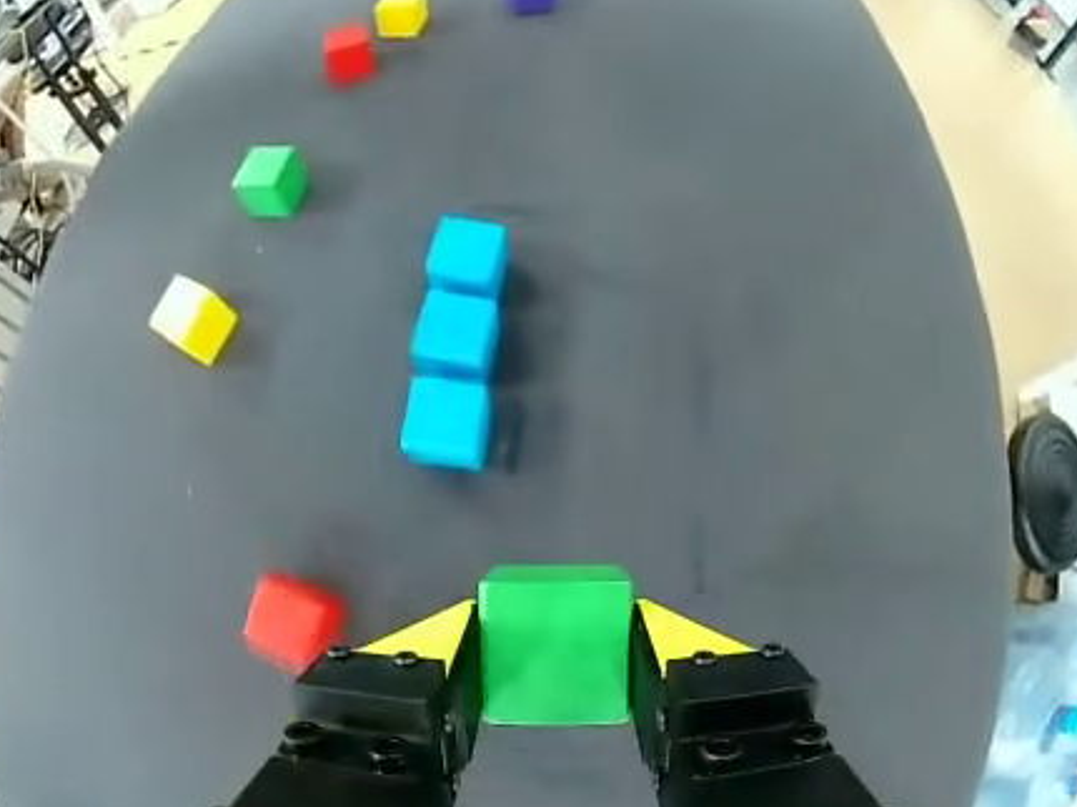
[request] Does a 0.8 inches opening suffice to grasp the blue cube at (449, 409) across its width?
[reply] Nope.
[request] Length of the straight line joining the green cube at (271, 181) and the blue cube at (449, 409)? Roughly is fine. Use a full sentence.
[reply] Taking depth into account, the green cube at (271, 181) and the blue cube at (449, 409) are 7 inches apart.
